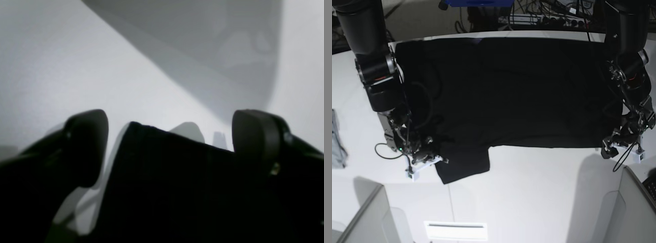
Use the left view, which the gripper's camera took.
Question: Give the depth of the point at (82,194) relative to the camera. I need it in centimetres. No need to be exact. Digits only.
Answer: 10

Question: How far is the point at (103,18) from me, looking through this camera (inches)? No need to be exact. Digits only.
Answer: 5

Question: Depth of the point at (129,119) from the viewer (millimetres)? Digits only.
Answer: 120

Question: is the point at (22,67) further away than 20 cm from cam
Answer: No

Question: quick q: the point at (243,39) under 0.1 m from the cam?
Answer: No

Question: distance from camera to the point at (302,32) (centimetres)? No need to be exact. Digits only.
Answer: 19

